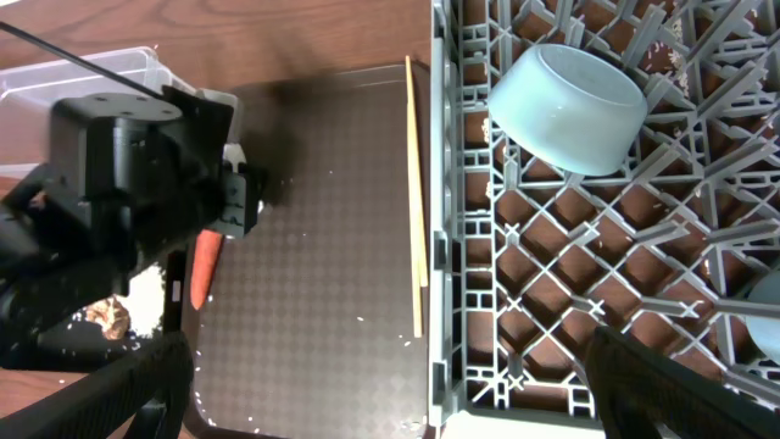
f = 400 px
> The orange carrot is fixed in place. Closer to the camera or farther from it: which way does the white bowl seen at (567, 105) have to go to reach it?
farther
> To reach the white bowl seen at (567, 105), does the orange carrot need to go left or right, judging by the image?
right
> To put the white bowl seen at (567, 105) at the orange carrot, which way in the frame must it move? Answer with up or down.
down
